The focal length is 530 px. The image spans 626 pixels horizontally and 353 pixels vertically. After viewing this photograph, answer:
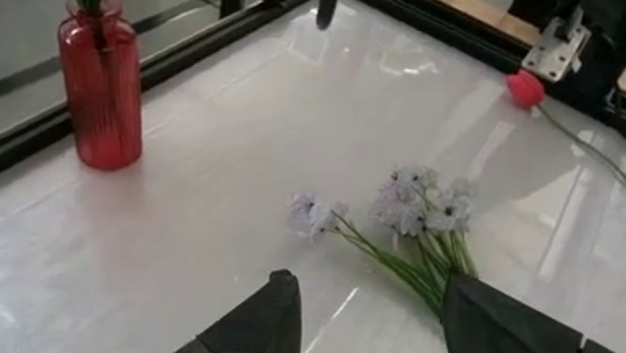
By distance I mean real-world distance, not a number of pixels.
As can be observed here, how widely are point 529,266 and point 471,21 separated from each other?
40.6 cm

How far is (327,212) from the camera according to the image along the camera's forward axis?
16.20 inches

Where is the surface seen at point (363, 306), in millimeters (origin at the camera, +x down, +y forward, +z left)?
(98, 388, -38)

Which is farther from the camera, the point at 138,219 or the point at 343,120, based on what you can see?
the point at 343,120

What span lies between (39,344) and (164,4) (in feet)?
7.20

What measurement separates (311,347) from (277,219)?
116mm

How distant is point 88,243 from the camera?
38.3 centimetres

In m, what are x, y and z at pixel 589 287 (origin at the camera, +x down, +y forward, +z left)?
(0.097, 0.444, -0.241)

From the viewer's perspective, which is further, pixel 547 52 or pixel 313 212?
pixel 547 52

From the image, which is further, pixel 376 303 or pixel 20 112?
pixel 20 112

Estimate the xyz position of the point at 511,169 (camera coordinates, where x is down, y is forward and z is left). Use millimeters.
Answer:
(-7, 539, -207)

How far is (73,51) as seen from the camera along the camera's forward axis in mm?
357

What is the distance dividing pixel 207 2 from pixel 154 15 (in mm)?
259

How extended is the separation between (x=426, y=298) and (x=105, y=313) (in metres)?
0.23

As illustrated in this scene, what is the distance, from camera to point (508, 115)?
23.98 inches

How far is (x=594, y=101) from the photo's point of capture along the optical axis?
0.64 metres

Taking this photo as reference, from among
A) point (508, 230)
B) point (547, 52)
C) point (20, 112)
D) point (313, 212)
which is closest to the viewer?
point (313, 212)

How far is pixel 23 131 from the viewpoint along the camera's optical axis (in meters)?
0.43

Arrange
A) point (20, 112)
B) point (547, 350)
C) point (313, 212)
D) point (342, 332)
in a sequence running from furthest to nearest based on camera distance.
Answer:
point (20, 112)
point (313, 212)
point (342, 332)
point (547, 350)

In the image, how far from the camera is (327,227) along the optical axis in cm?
42.3

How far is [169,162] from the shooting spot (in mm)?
455

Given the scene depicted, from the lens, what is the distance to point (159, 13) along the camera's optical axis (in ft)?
7.31

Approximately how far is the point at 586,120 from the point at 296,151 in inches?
14.89
